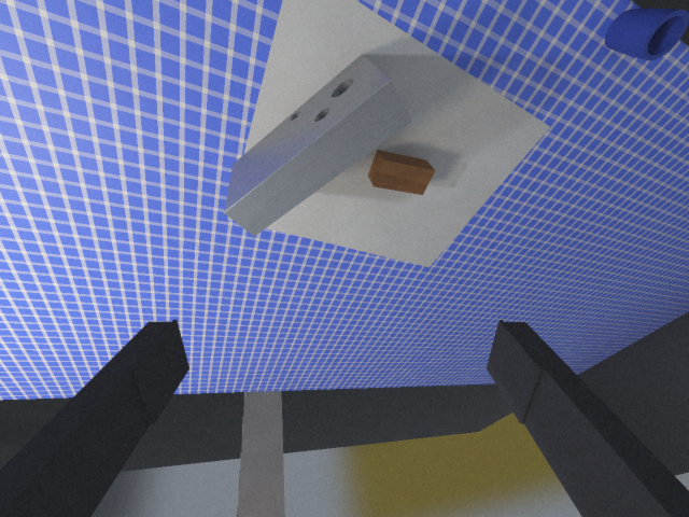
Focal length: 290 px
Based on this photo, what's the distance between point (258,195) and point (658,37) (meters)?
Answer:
0.337
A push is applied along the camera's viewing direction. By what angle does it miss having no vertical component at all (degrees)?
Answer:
45
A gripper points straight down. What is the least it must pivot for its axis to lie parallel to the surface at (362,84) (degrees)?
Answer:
0
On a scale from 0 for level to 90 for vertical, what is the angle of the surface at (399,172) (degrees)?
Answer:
0
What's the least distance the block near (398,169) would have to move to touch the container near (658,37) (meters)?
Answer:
0.168
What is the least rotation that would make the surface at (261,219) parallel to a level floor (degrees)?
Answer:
0
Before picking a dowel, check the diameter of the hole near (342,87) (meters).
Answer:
0.019
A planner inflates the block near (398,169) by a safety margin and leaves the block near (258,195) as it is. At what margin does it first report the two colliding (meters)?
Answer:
0.044
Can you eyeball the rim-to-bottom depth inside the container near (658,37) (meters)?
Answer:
0.037
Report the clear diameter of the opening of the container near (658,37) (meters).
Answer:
0.024
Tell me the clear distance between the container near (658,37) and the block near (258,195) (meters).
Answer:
0.195
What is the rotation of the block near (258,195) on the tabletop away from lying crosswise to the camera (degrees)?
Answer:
34
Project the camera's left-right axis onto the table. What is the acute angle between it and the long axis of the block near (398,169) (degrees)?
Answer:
16
